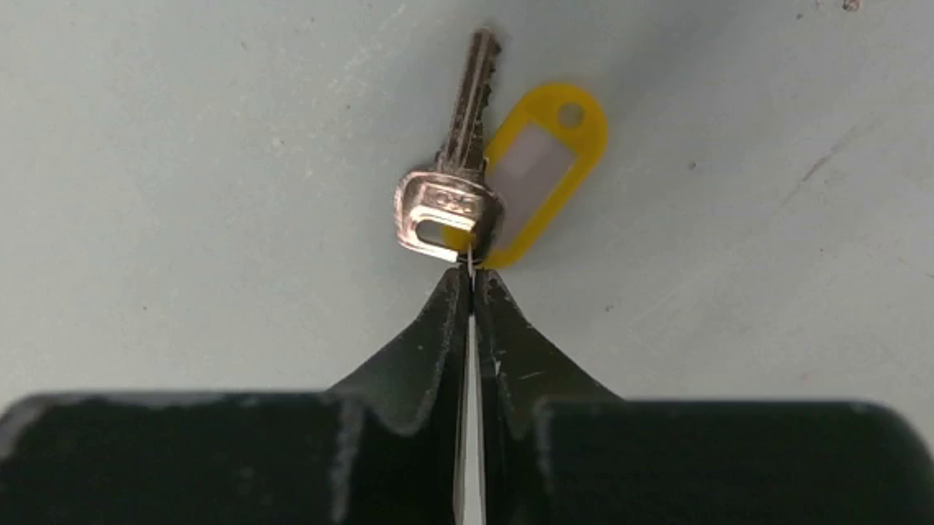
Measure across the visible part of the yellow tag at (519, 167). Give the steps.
True size ≈ 2.2 cm
Edge pixels: (490, 145), (565, 201)
Apparent size = √((565 − 490)² + (201 − 145)²) = 94 px
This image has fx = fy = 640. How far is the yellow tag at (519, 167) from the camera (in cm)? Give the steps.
Depth = focal length × true size ÷ apparent size = 640 × 2.2 ÷ 94 = 15.0 cm
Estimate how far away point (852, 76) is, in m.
0.141
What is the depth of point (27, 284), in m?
0.161
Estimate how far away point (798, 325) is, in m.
0.163
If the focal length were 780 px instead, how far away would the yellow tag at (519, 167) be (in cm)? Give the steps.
Depth = focal length × true size ÷ apparent size = 780 × 2.2 ÷ 94 = 18.3 cm
